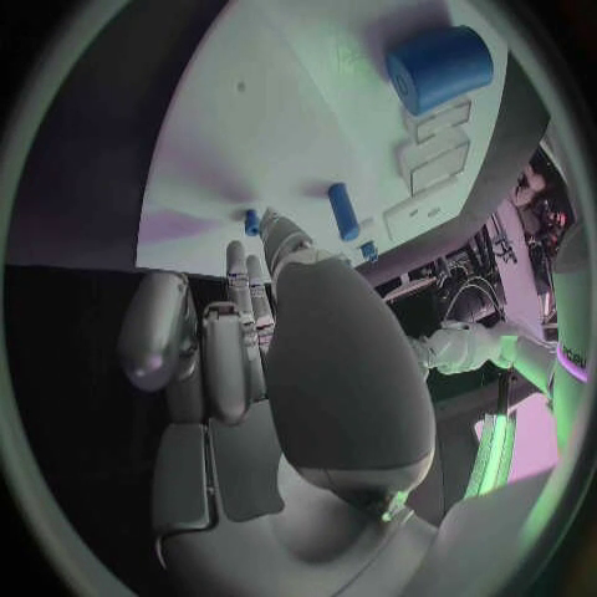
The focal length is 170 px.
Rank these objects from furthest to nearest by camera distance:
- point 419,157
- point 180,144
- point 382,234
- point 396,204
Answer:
point 382,234 > point 396,204 > point 419,157 > point 180,144

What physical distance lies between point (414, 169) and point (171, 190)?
0.628 feet

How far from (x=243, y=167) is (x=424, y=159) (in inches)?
5.66

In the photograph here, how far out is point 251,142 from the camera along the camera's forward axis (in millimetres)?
84

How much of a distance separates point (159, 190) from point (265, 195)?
0.083 m

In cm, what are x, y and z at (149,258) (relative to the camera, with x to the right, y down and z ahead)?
(-16.2, -3.5, 14.3)

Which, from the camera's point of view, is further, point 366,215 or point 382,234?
point 382,234

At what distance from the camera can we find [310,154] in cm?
10.3

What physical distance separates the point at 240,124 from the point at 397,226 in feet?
0.790

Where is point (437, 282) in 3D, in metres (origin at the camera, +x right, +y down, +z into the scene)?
(1.306, -0.108, 1.196)

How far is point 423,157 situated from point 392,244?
0.219 metres

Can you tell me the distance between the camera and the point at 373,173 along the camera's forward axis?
0.422 ft

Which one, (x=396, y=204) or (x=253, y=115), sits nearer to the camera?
(x=253, y=115)

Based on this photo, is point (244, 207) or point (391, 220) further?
point (391, 220)

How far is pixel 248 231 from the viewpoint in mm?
126

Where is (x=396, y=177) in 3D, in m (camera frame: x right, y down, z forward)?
(0.104, -0.099, 0.135)

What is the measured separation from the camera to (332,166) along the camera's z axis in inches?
4.53

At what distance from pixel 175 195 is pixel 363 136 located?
0.465 ft

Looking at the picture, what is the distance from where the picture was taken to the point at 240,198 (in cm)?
12.1

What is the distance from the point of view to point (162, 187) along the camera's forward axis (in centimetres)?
8.4

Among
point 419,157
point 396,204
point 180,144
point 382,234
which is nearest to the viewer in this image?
point 180,144

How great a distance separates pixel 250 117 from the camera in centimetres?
7.0

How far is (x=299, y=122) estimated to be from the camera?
0.080 meters
